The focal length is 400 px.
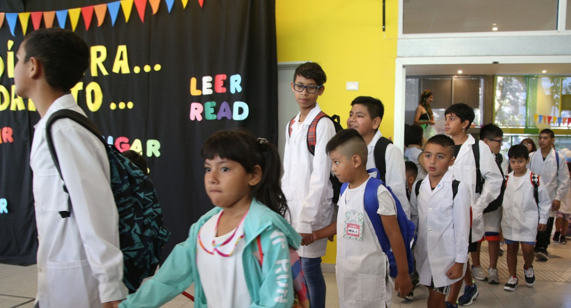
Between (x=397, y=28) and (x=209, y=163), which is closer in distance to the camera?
(x=209, y=163)

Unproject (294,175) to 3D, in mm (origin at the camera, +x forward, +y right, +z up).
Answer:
(2262, 50, -121)

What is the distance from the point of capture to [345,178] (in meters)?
1.90

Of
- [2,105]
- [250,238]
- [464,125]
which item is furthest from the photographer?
[2,105]

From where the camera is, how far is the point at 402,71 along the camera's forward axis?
145 inches

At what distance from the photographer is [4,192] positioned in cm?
454

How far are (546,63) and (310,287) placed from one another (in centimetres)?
315

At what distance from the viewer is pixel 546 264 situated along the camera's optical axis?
167 inches

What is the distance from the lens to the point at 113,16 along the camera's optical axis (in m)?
4.12

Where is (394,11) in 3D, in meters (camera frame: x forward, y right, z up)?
(3.66, 1.01, 1.32)

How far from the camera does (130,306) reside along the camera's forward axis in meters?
1.11

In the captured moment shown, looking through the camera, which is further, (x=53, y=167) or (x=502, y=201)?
(x=502, y=201)

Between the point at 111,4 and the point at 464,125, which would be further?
the point at 111,4

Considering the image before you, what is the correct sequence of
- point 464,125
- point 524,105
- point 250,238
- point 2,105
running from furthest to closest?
1. point 524,105
2. point 2,105
3. point 464,125
4. point 250,238

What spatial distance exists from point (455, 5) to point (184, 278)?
382 centimetres

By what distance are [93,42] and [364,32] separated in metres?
2.84

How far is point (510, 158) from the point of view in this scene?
3.55 m

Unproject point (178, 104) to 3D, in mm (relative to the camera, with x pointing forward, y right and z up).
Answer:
(3934, -1063, 495)

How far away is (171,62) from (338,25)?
1692 millimetres

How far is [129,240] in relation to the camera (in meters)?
1.33

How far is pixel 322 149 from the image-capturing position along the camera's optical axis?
2.12 meters

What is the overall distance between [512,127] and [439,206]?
4.05 m

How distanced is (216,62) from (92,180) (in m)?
2.77
